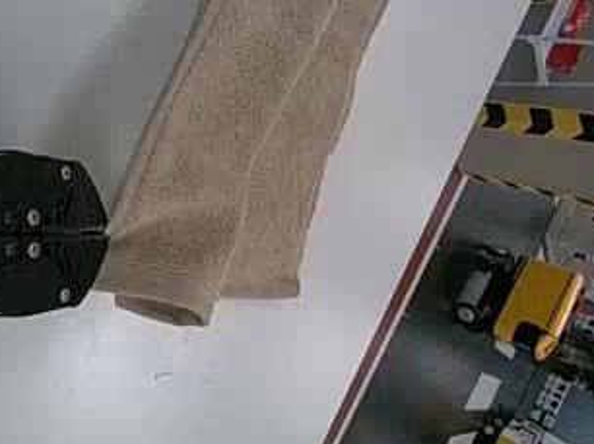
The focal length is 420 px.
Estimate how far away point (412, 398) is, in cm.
375.8
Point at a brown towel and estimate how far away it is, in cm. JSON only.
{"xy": [309, 35], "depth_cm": 30.1}
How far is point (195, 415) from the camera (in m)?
0.349
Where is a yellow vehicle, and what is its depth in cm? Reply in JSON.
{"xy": [521, 295], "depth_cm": 338.5}
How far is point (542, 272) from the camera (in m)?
3.369
